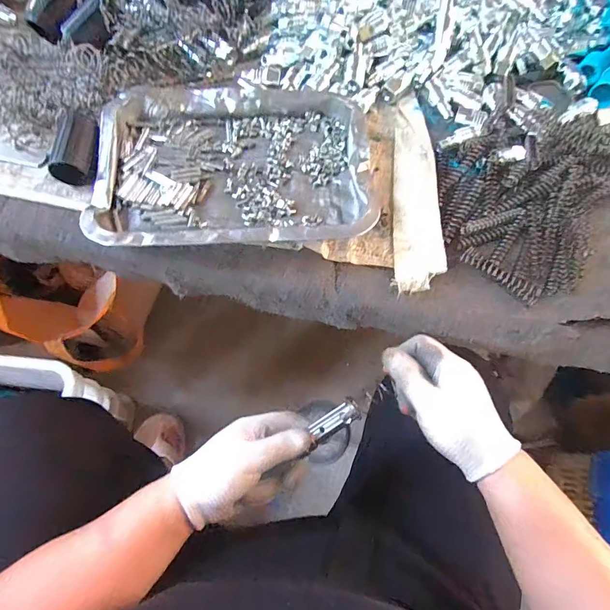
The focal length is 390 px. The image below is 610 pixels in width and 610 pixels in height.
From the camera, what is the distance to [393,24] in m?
0.444

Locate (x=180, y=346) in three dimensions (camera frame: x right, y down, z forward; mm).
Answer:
(-296, 99, 920)

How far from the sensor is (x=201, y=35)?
426 mm

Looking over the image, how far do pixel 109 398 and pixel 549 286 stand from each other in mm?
732

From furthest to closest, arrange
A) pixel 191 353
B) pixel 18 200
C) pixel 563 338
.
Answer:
pixel 191 353, pixel 18 200, pixel 563 338

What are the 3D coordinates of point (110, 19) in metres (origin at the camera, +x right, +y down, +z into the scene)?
(-0.192, -0.282, 0.382)

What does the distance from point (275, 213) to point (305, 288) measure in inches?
3.11

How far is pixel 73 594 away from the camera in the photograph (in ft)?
0.929

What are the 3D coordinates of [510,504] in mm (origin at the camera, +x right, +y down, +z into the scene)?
(148, 144, 279)

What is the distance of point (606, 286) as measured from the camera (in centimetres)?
35.0

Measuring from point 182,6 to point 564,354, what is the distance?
512 millimetres

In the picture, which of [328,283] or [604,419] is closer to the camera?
[328,283]

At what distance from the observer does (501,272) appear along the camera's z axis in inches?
13.93

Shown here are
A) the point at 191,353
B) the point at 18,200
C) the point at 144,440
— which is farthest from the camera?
the point at 191,353

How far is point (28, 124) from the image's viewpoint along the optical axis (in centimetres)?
39.3

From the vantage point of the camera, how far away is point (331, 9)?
451 mm

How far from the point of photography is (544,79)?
0.477 meters

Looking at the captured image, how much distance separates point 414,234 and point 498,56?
0.940 feet

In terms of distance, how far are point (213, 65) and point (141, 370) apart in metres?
0.672

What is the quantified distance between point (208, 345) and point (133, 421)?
0.231 m

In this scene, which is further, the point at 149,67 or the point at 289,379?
the point at 289,379

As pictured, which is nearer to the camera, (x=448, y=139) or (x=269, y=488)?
(x=269, y=488)

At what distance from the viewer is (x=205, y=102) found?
0.400 m
